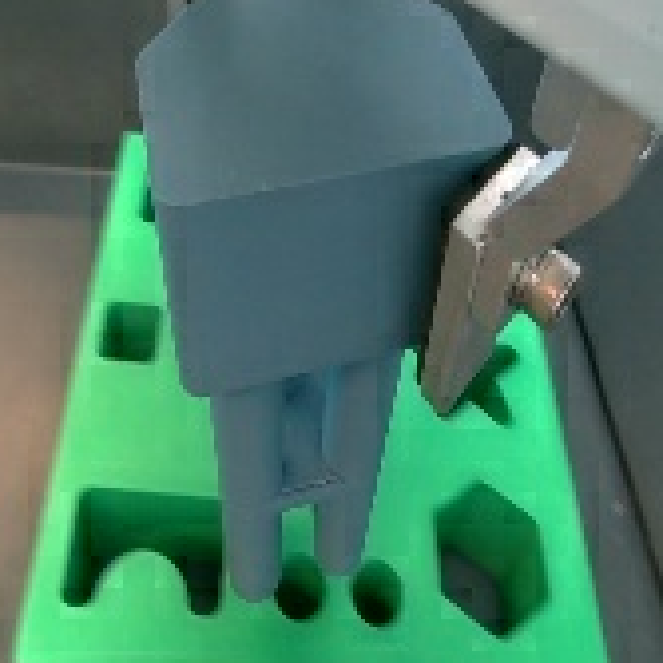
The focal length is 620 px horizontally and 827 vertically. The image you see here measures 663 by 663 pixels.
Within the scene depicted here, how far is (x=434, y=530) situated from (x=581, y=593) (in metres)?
0.064

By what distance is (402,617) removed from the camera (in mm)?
245

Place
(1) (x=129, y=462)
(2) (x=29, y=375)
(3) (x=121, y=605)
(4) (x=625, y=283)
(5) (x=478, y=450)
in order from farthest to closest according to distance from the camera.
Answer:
(4) (x=625, y=283)
(2) (x=29, y=375)
(5) (x=478, y=450)
(1) (x=129, y=462)
(3) (x=121, y=605)

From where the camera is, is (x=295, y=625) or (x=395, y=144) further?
(x=295, y=625)

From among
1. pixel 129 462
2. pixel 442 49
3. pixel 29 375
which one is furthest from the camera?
pixel 29 375

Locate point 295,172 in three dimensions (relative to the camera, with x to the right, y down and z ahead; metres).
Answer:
(-0.006, -0.021, 0.109)

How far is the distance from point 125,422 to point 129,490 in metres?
0.025

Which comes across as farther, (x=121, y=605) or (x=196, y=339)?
(x=121, y=605)

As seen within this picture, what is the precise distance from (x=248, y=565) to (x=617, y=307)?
292 mm

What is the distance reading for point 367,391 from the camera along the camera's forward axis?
0.530 feet

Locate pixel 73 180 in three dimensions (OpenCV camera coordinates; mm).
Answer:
(-170, -75, 402)

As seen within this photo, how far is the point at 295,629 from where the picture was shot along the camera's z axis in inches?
9.30

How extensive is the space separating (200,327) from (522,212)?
62mm

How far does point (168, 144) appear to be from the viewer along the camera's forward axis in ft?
0.365

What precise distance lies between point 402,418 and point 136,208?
165 mm

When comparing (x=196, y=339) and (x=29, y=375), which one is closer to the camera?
(x=196, y=339)

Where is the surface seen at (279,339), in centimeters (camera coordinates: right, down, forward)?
(-1.1, 0.1, 13.1)

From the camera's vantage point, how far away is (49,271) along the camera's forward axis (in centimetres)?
36.4

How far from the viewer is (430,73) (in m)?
0.124

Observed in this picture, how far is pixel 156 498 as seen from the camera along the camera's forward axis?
0.841 ft

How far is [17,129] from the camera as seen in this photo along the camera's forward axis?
394 millimetres

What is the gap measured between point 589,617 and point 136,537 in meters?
0.196

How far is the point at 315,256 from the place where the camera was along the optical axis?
4.72 inches
